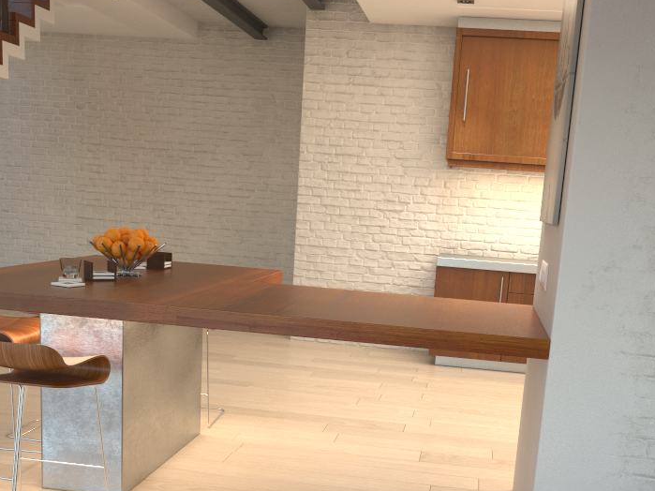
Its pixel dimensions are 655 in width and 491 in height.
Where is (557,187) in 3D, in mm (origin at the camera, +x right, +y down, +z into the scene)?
(825, -205, 2954)

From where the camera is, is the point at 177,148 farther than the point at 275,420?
Yes

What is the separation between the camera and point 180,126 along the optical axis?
30.6 ft

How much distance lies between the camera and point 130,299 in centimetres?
317

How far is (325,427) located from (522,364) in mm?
2544

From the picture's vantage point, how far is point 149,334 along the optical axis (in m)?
3.75

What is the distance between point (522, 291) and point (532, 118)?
1.39 metres

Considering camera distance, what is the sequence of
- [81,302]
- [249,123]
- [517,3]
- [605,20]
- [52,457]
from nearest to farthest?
[605,20], [81,302], [52,457], [517,3], [249,123]

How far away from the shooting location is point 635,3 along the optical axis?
2728 millimetres

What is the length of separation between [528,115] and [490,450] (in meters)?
3.20

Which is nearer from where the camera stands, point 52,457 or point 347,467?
point 52,457

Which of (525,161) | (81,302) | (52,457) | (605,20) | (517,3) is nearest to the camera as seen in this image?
(605,20)

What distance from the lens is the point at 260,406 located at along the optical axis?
17.0 feet

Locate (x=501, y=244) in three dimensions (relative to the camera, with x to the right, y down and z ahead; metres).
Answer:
(1.54, -0.01, 7.22)

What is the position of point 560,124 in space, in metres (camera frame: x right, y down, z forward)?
(0.86, -0.44, 3.05)

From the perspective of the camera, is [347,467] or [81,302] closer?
[81,302]

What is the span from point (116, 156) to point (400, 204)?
3.70m

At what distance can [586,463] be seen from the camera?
282cm

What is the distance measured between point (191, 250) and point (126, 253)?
216 inches

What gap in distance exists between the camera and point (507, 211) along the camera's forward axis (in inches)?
283

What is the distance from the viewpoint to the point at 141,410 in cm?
368

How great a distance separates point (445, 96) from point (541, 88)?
0.89 m

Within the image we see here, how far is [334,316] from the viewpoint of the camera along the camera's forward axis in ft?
10.0
